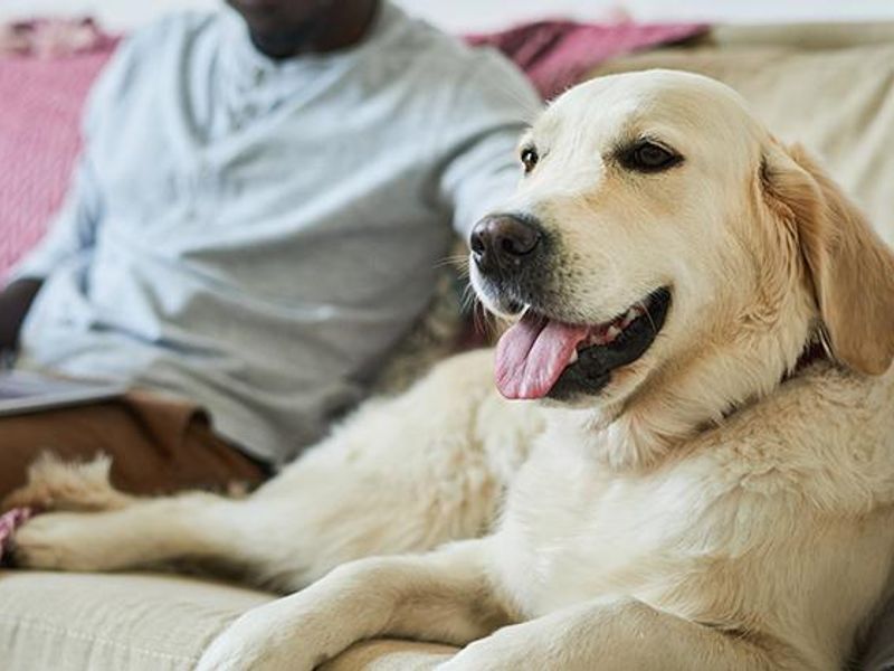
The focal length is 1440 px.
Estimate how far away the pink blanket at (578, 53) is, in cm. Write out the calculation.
Edges: (469, 38), (706, 26)
True size ≈ 37.3 cm
Size in pixels = sqrt((706 - 469)^2 + (38 - 26)^2) = 237 px
Distance from the camera = focal length * true size / size in pixels = 1440 * 37.3 / 237 = 226.6 cm
